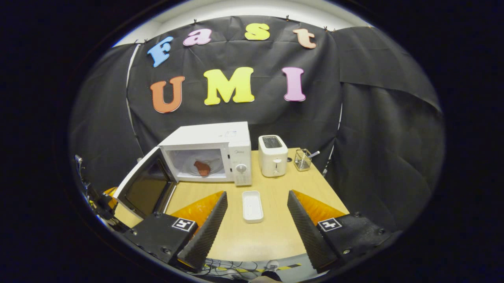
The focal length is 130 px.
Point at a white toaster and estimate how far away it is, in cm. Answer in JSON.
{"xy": [272, 146], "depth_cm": 64.6}
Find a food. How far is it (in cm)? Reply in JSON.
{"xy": [203, 168], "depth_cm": 60.6}
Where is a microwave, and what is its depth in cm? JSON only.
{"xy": [212, 144], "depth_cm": 47.8}
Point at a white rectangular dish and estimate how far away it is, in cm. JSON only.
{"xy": [251, 197], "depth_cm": 49.5}
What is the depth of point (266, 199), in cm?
50.1
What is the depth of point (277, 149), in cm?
60.0
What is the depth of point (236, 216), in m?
0.412
